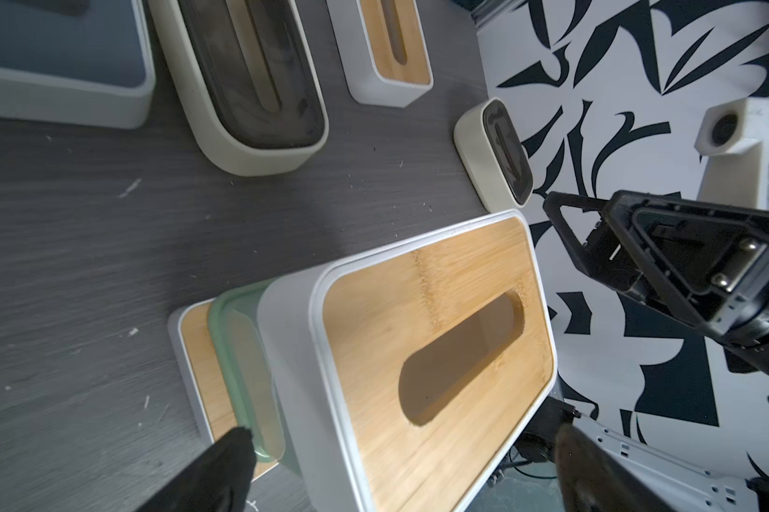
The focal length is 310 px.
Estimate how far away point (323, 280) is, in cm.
11.4
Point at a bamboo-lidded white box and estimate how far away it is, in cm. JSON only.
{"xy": [409, 339], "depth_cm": 13.9}
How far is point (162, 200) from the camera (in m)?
0.29
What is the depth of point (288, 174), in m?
0.37
